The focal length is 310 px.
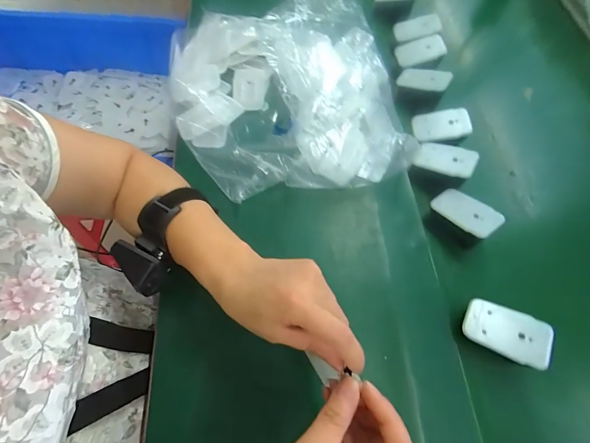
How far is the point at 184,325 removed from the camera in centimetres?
30.4

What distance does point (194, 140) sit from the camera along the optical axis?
0.395m

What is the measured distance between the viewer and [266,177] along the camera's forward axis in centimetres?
36.8

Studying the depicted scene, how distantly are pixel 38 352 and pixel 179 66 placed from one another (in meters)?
0.374

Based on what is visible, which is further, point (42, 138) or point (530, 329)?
point (530, 329)

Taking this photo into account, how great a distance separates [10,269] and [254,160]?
24.3cm

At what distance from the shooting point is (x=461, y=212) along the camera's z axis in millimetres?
335

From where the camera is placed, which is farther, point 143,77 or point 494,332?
point 143,77

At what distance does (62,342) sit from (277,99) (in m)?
0.360

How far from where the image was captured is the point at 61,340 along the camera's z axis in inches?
8.05

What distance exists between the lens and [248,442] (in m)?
0.271

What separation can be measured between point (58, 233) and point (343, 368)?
224 millimetres

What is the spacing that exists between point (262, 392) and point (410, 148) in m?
0.296

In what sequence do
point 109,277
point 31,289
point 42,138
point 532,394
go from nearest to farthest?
1. point 31,289
2. point 42,138
3. point 109,277
4. point 532,394

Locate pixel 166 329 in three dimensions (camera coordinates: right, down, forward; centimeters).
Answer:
(-12.5, 10.5, 29.9)

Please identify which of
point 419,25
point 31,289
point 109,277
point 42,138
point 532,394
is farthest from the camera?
point 532,394

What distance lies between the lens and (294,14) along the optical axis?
1.385 feet

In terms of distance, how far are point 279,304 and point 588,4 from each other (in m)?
0.684

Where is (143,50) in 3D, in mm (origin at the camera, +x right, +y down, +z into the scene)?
(-347, -391, 699)

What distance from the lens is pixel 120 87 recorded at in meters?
0.683

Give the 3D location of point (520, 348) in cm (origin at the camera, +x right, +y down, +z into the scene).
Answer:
(20.2, 11.4, 27.4)

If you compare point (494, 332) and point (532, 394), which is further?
point (532, 394)

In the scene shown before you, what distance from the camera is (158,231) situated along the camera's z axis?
0.283 m
